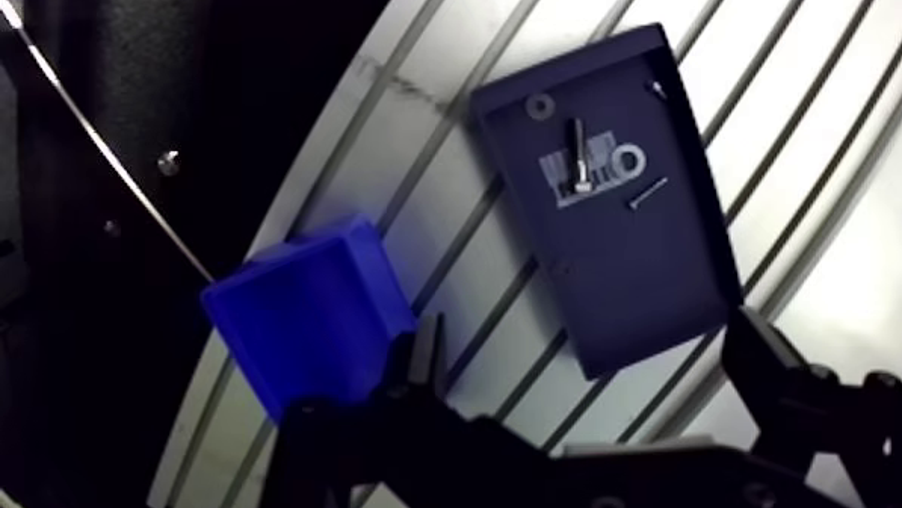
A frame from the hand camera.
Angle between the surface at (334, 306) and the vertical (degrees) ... 88
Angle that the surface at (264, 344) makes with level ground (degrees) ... 88
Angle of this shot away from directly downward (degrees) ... 17
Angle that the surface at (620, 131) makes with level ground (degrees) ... 2
